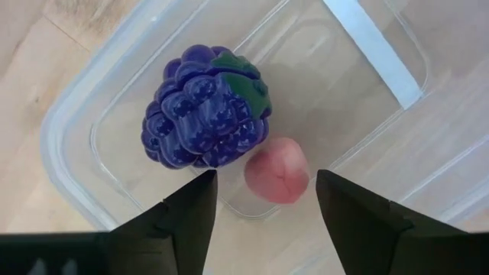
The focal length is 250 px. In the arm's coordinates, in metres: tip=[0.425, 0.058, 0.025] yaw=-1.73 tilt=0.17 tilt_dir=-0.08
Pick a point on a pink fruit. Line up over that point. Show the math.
Pink fruit: at (276, 169)
Going straight down, the gripper lands at: (268, 180)
Gap right in the picture: about 0.003 m
Gap up in the picture: about 0.005 m
Picture right, in the arm's axes = (cos(yaw), sin(yaw)) = (cos(-1.73), sin(-1.73)) = (-0.159, -0.987)
Picture up, in the arm's axes = (-sin(yaw), cos(yaw)) = (0.987, -0.159)
Move = gap right * picture right + gap up * picture up = 0.003 * (-0.159, -0.987) + 0.005 * (0.987, -0.159) = (0.004, -0.004) m
Target = tip + move = (0.425, 0.058) + (0.004, -0.004) = (0.429, 0.054) m
Length of the move = sqrt(0.004^2 + (-0.004)^2) = 0.006 m
Lined up already (within 0.02 m)? 0.006 < 0.02, so yes
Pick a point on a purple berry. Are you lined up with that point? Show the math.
Purple berry: at (204, 107)
Going straight down, the gripper lands at: (268, 180)
Gap right in the picture: about -0.026 m
Gap up in the picture: about 0.033 m
Picture right, in the arm's axes = (cos(yaw), sin(yaw)) = (cos(-1.73), sin(-1.73)) = (-0.159, -0.987)
Picture up, in the arm's axes = (-sin(yaw), cos(yaw)) = (0.987, -0.159)
Move = gap right * picture right + gap up * picture up = -0.026 * (-0.159, -0.987) + 0.033 * (0.987, -0.159) = (0.037, 0.020) m
Target = tip + move = (0.425, 0.058) + (0.037, 0.020) = (0.462, 0.078) m
Length of the move = sqrt(0.037^2 + 0.020^2) = 0.042 m
Lined up (within 0.02 m)? 0.042 >= 0.02, so no
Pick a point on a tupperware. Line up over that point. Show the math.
Tupperware: at (69, 145)
Going straight down, the gripper lands at: (268, 180)
Gap right in the picture: about -0.114 m
Gap up in the picture: about 0.010 m
Picture right, in the arm's axes = (cos(yaw), sin(yaw)) = (cos(-1.73), sin(-1.73)) = (-0.159, -0.987)
Picture up, in the arm's axes = (-sin(yaw), cos(yaw)) = (0.987, -0.159)
Move = gap right * picture right + gap up * picture up = -0.114 * (-0.159, -0.987) + 0.010 * (0.987, -0.159) = (0.028, 0.111) m
Target = tip + move = (0.425, 0.058) + (0.028, 0.111) = (0.453, 0.169) m
Length of the move = sqrt(0.028^2 + 0.111^2) = 0.114 m
Lined up already (within 0.02 m)? 0.114 >= 0.02, so no
